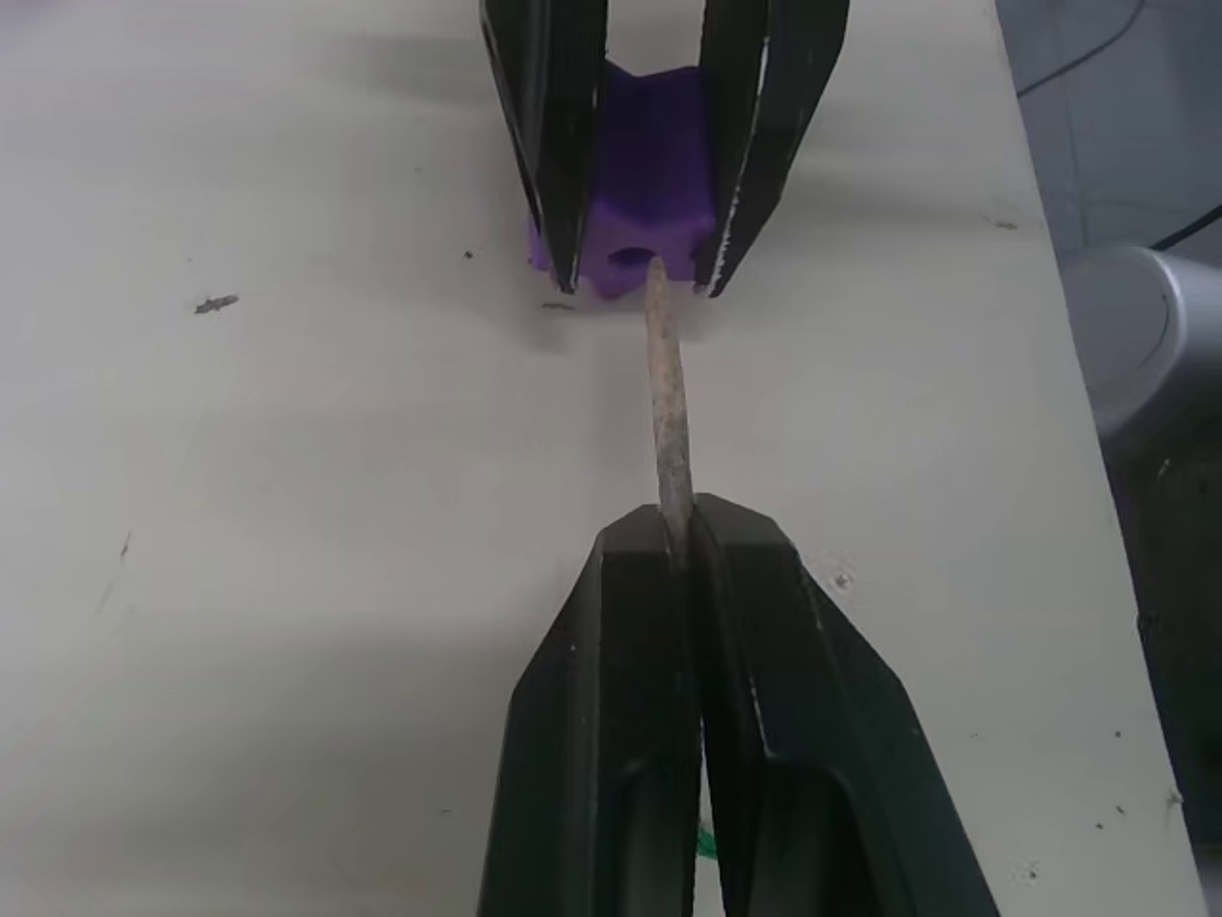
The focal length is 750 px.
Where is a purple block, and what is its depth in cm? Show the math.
Position in the image: (652, 205)
Endpoints: (642, 285), (668, 71)
Span in pixels = √((668 − 642)² + (285 − 71)²) = 216 px
Real span ≈ 3.5 cm
Distance from the camera = focal length × real span ÷ span in pixels = 750 × 3.5 ÷ 216 = 12.2 cm
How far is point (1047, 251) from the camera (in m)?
0.155
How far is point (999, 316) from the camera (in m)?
0.148
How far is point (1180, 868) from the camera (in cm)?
11.1
